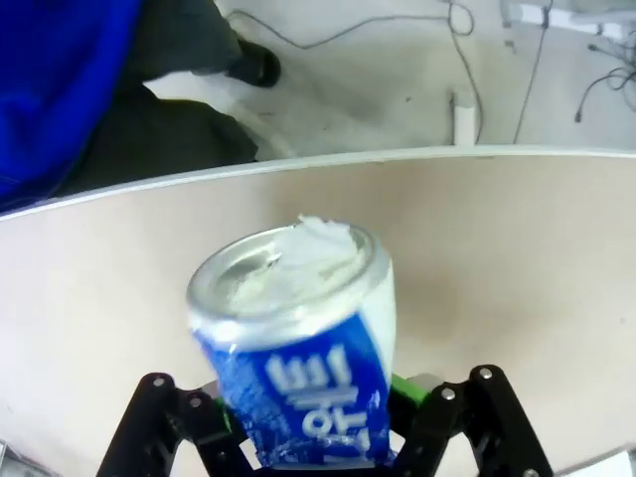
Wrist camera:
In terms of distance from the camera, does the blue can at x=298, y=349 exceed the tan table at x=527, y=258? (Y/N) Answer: N
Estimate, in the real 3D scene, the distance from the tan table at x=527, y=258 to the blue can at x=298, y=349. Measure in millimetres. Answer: ~116 mm
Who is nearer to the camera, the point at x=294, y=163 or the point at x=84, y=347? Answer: the point at x=294, y=163
